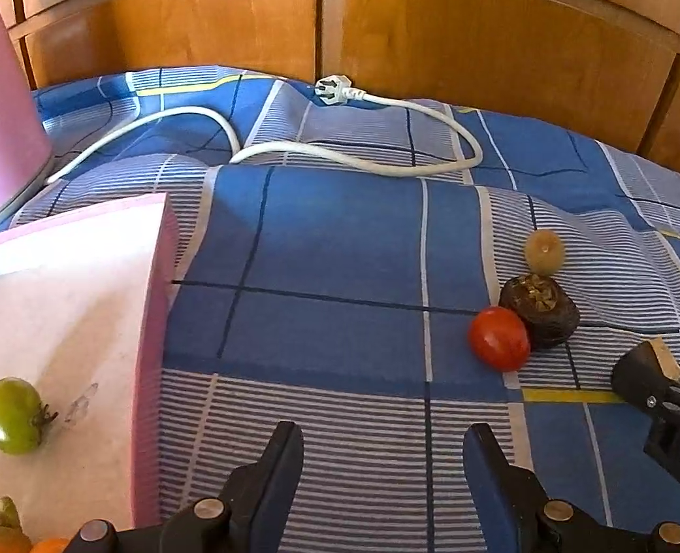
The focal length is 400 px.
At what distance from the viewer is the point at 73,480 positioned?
0.404ft

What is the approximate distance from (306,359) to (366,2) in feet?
1.10

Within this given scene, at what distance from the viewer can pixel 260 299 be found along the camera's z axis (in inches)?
7.83

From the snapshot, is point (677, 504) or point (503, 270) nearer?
point (677, 504)

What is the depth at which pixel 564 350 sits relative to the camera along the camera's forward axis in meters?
0.18

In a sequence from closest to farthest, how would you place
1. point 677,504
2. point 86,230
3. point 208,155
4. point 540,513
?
point 540,513 < point 677,504 < point 86,230 < point 208,155

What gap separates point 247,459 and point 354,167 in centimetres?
17.9

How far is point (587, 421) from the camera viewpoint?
0.496ft

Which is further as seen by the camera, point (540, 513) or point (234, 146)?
point (234, 146)

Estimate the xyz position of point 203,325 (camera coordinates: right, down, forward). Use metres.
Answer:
(-0.066, 0.022, 0.186)

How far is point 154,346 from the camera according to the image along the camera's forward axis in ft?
0.52

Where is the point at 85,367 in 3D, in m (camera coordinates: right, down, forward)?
(-0.123, 0.039, 0.161)

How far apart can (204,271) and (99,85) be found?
0.32 m

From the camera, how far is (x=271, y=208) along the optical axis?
0.23m

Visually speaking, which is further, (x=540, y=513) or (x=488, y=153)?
(x=488, y=153)

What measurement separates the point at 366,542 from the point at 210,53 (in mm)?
432

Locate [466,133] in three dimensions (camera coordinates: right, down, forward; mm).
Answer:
(106, -127, 320)

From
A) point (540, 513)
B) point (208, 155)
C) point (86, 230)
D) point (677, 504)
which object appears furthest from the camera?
point (208, 155)

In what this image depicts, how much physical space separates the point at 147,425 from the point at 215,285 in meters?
0.09

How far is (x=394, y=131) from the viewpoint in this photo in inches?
12.33

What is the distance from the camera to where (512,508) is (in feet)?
0.22

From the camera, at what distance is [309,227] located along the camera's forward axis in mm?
231

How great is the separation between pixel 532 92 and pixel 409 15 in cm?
15.0
